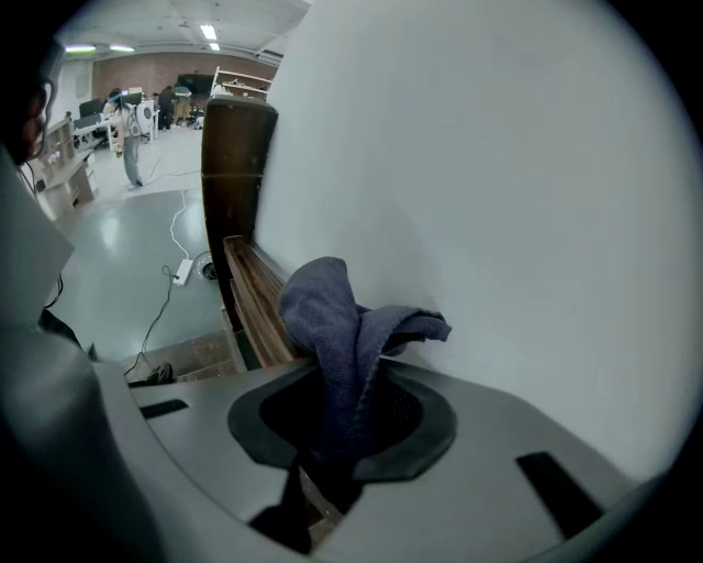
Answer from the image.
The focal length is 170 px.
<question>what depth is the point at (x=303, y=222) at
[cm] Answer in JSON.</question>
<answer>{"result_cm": 24}</answer>
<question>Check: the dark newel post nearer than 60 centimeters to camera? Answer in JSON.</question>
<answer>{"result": true}</answer>
